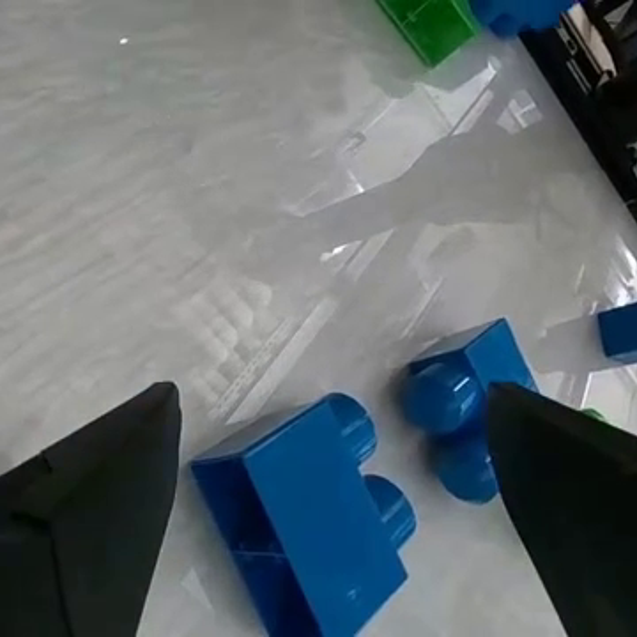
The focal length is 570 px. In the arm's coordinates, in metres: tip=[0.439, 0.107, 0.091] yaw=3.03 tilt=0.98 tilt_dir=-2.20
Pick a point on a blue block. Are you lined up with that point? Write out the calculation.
Blue block: at (303, 505)
Where the gripper would land, going straight down: (138, 478)
Gap right in the image ≈ 0.040 m
Gap up in the image ≈ -0.008 m
Image right, in the arm's axes = (cos(yaw), sin(yaw)) = (cos(3.03), sin(3.03)) = (-0.994, 0.111)
Image up, in the arm's axes = (-sin(yaw), cos(yaw)) = (-0.111, -0.994)
Move = gap right × image right + gap up × image up = 0.040 × (-0.994, 0.111) + (-0.008) × (-0.111, -0.994) = (-0.039, 0.012) m
Target = tip + move = (0.439, 0.107) + (-0.039, 0.012) = (0.400, 0.119) m
Distance to move = √((-0.039)² + 0.012²) = 0.041 m
Lined up (within 0.02 m)? 0.041 ≥ 0.02, so no
